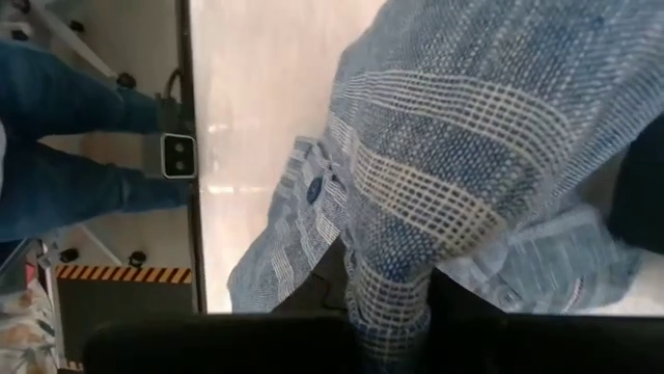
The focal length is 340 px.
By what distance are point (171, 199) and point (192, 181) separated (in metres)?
0.902

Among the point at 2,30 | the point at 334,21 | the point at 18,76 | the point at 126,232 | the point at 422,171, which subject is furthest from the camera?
the point at 126,232

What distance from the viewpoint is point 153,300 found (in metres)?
1.458

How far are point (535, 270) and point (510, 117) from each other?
25.3 centimetres

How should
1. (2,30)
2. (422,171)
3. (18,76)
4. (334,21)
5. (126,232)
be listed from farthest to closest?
(126,232), (2,30), (18,76), (334,21), (422,171)

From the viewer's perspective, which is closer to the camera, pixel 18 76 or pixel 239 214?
pixel 239 214

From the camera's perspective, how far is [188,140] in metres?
0.348

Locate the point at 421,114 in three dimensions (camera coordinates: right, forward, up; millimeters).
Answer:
(17, 66, 15)

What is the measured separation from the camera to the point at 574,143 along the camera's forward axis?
6.1cm

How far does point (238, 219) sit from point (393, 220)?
31.9 centimetres

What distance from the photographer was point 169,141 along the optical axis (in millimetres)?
326

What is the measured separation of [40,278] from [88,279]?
0.310 meters

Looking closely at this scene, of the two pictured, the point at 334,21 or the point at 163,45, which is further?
the point at 163,45

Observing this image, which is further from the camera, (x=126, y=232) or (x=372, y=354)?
(x=126, y=232)

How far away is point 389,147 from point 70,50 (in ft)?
5.819

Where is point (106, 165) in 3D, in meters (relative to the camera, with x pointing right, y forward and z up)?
(-0.632, 0.921, 0.064)

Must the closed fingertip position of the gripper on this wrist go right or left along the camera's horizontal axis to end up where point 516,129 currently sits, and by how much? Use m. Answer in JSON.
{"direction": "right", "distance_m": 0.021}

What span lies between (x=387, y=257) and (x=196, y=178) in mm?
344

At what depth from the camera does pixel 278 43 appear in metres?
0.332

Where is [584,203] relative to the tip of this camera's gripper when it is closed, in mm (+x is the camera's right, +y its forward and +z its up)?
(183, 148, 7)

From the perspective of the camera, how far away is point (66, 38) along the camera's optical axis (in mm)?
1283

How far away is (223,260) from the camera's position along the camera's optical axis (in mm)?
370

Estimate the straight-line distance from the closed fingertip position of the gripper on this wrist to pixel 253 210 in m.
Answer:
0.264

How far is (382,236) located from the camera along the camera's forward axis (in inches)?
2.56

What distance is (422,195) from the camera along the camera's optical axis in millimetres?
63

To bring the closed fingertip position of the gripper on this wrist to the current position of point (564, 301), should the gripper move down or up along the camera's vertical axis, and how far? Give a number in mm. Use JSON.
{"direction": "down", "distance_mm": 71}

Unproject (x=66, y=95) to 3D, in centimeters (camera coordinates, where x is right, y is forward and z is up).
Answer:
(-58.7, 72.8, 20.5)
